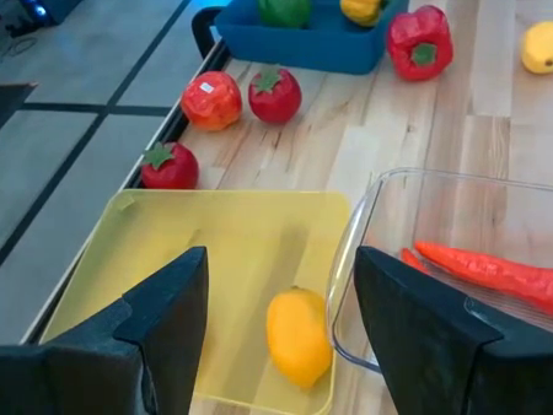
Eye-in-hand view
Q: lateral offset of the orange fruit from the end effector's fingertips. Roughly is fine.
right: 29mm
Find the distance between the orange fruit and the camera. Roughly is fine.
307mm
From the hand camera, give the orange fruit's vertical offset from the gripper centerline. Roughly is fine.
down: 149mm
